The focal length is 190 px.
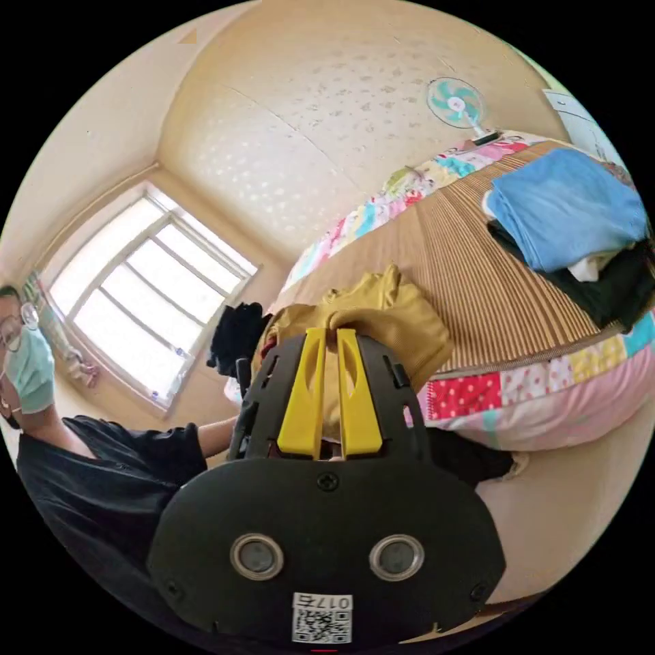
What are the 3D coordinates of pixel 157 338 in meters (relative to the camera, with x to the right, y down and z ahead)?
(-1.586, 0.037, 1.358)

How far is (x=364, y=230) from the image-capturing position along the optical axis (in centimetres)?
99.6

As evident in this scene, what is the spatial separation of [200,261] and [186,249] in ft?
0.809

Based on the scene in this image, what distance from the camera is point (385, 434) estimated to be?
0.062 meters

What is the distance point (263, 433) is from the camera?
0.063 metres

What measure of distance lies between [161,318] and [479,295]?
7.221ft

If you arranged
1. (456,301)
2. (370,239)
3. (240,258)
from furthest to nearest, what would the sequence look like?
(240,258)
(370,239)
(456,301)

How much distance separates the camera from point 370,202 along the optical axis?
1.288 metres

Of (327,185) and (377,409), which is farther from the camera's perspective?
(327,185)

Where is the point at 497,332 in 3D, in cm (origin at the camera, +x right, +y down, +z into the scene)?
(26.8, -0.3, 23.4)

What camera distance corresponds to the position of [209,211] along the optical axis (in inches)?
68.22

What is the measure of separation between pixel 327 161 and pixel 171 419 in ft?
8.331

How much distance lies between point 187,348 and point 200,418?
2.145ft

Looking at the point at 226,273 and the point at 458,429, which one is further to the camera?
the point at 226,273

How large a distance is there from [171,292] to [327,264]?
1650mm

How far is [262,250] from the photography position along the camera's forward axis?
6.849 feet

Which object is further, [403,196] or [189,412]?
[189,412]

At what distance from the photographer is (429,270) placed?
432 millimetres

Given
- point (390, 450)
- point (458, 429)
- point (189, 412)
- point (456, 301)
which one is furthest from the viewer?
point (189, 412)

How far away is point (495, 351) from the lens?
8.82 inches

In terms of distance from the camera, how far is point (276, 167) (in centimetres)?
130.8

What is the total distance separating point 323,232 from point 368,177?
0.717 m

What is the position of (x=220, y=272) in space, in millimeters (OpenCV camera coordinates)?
(-1240, -709, 1925)
